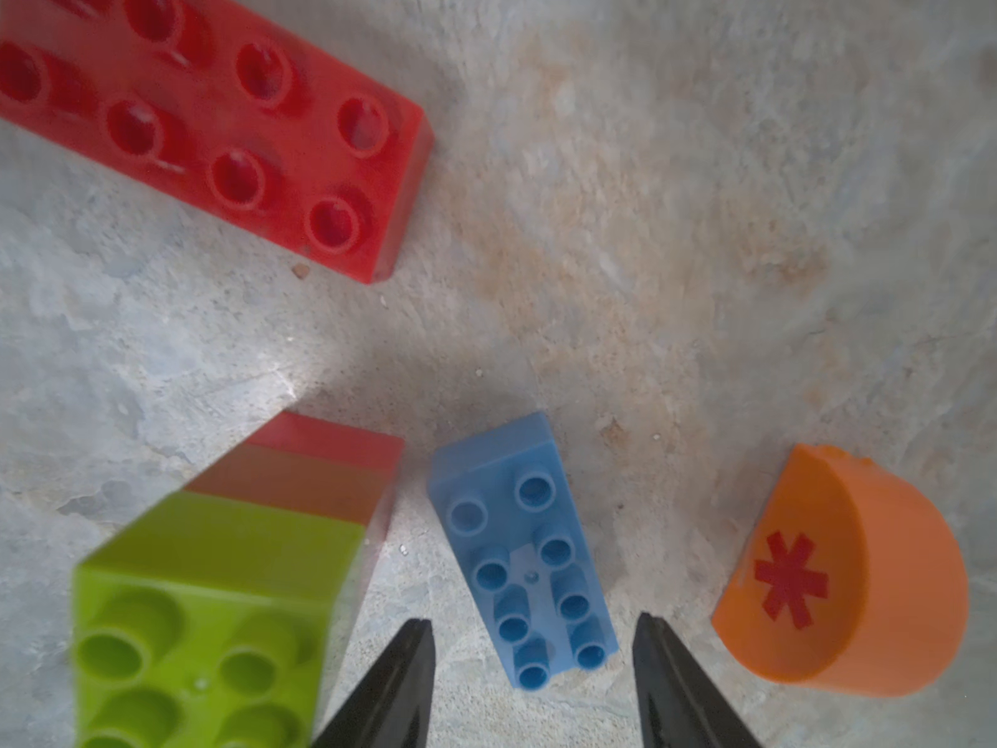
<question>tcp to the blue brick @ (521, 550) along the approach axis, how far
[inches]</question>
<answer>Roughly 0.5 inches.</answer>
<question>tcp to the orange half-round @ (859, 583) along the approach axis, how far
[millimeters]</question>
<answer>Roughly 10 millimeters.</answer>
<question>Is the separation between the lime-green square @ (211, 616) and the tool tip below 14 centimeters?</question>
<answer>Yes.</answer>
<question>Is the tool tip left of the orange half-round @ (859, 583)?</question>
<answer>Yes.</answer>
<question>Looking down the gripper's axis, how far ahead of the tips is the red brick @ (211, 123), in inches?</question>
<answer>Roughly 1.0 inches.</answer>
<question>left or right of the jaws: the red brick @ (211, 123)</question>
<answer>Left.</answer>
